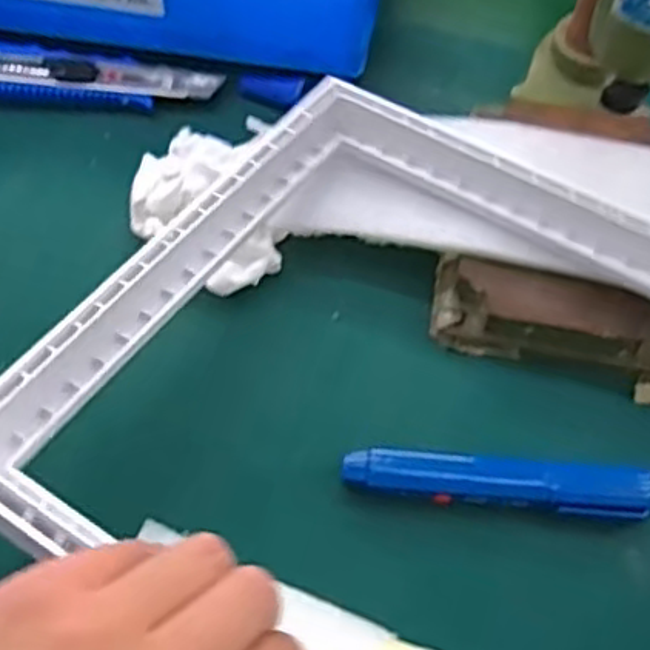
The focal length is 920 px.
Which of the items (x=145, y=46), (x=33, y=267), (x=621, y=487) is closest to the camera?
(x=621, y=487)

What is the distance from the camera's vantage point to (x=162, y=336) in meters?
0.466

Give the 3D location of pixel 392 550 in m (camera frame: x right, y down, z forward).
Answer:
(0.031, 0.104, 0.439)

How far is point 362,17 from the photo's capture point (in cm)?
51.7

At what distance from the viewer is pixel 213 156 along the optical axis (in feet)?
1.652

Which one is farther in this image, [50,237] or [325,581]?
[50,237]

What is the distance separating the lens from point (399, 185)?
0.471 meters

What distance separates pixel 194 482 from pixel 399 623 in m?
0.111

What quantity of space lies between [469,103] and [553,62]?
0.054 m

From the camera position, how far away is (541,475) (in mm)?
427

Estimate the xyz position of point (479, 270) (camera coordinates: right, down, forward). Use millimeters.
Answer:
(78, -28, 462)

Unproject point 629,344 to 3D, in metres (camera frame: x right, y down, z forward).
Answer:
(0.150, 0.009, 0.454)

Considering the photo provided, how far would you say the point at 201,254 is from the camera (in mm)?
432

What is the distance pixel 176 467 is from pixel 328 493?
0.073 m

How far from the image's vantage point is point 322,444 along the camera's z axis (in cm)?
45.7

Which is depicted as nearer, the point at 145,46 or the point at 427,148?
the point at 427,148

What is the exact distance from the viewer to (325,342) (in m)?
0.480

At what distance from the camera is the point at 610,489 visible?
42.3 centimetres

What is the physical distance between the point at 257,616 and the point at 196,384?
0.201 m

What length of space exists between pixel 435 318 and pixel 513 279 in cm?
4.5

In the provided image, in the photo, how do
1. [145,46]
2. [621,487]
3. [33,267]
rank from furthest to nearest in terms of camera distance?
[145,46] > [33,267] > [621,487]

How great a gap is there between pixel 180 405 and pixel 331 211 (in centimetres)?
12.4
